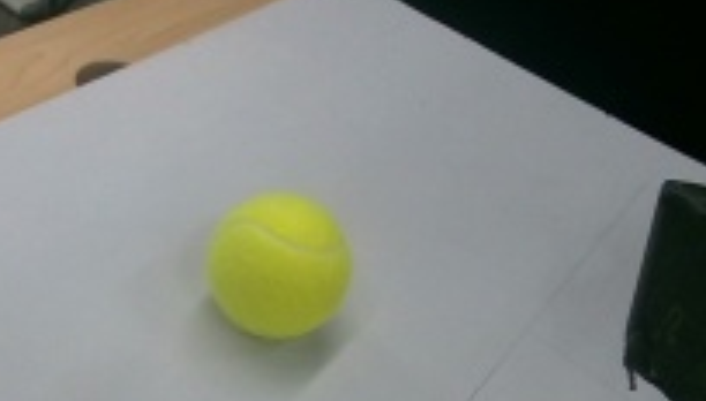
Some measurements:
closer one? point (x=621, y=67) / point (x=98, y=250) Point (x=98, y=250)
For this photo, is point (x=77, y=271) or point (x=534, y=5) closer to the camera? Point (x=77, y=271)
how far apart point (x=223, y=202) and the ball seen at (x=278, y=267) ~11.0cm
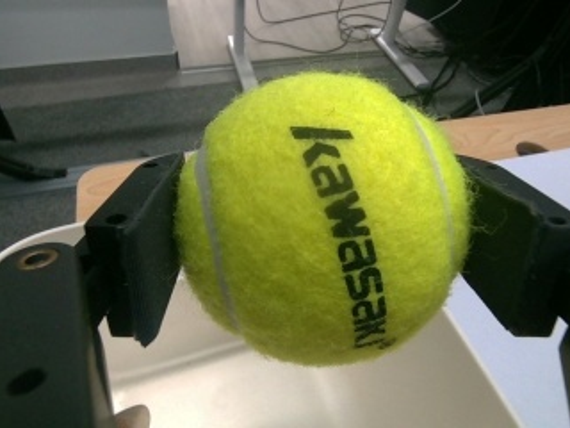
closer one? the yellow-green tennis ball seen at (x=323, y=218) / point (x=41, y=175) The yellow-green tennis ball seen at (x=323, y=218)
For this photo, is point (x=38, y=32) or point (x=268, y=396) closer to the camera? Point (x=268, y=396)
how far apart point (x=65, y=148) and the yellow-green tennis ball seen at (x=323, y=218) ~154.1cm
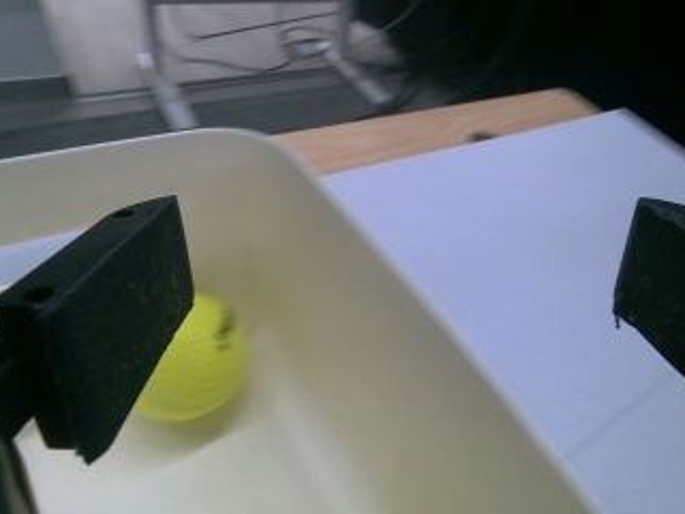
closer one? point (x=613, y=138) / point (x=118, y=108) Point (x=613, y=138)
For this photo, is the bin wall seen at (x=349, y=322) or point (x=290, y=311) closer to the camera? The bin wall seen at (x=349, y=322)
how far apart the bin wall seen at (x=349, y=322) and point (x=613, y=138) ~55.8cm
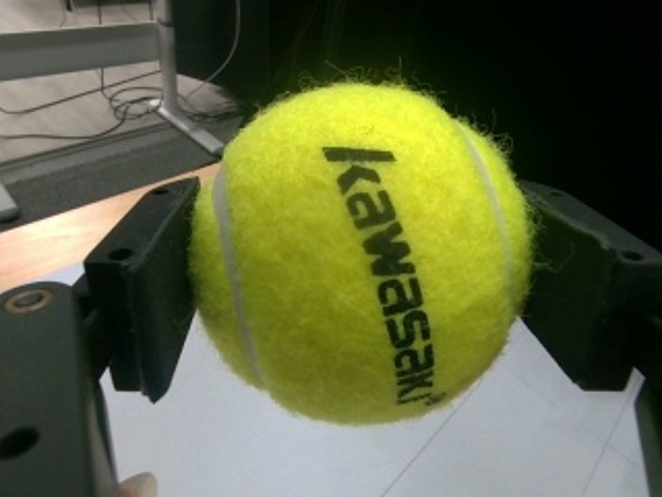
closer one? point (x=559, y=417) / the yellow ball seen at (x=360, y=249) The yellow ball seen at (x=360, y=249)
For this photo, is point (x=5, y=121) or point (x=416, y=336) closer to the camera? Point (x=416, y=336)
how far apart the yellow ball seen at (x=360, y=249) and point (x=559, y=417) ~34.6cm
